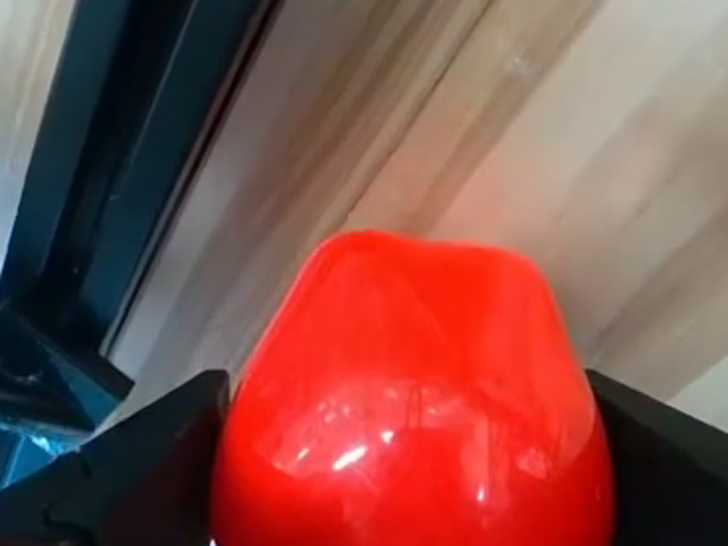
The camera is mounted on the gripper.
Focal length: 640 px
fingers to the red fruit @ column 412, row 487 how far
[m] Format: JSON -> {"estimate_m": 0.036}
